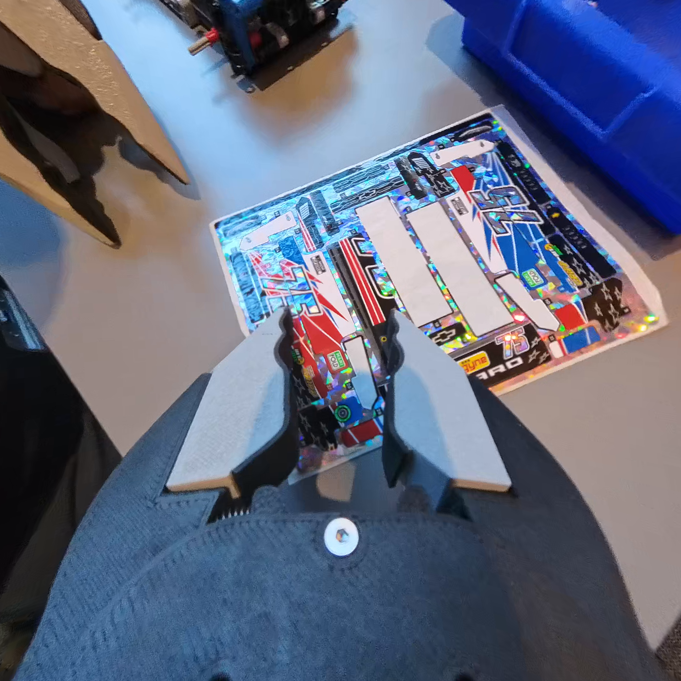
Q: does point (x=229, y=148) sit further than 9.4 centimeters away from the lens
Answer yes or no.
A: yes
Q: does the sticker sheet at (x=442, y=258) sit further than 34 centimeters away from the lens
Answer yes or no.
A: no
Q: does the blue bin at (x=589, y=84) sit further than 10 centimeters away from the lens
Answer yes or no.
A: yes
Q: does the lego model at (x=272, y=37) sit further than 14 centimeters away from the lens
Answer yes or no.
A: yes
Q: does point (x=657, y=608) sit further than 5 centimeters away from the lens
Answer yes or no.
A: yes
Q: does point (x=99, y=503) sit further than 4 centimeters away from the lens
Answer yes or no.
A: yes
